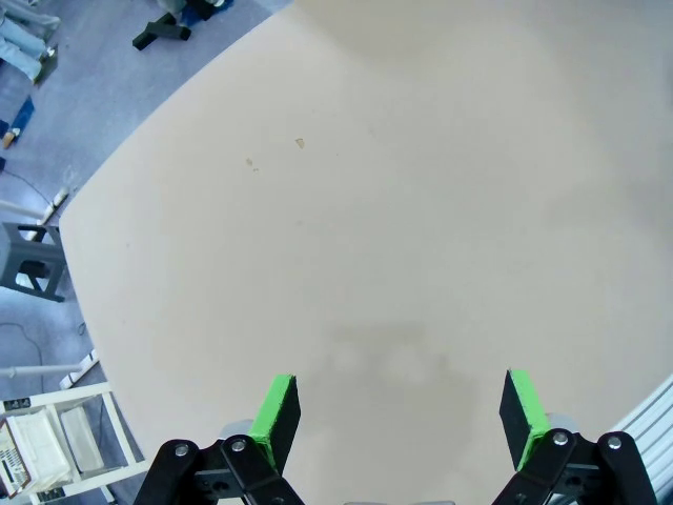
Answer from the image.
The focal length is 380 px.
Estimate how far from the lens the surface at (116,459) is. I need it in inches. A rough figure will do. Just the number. 56
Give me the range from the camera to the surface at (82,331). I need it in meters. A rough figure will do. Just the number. 1.59
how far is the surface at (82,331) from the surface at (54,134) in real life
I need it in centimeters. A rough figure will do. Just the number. 131
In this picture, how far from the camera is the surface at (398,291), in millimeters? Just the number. 326
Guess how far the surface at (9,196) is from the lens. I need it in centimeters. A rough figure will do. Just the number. 198
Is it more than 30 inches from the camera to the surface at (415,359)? no
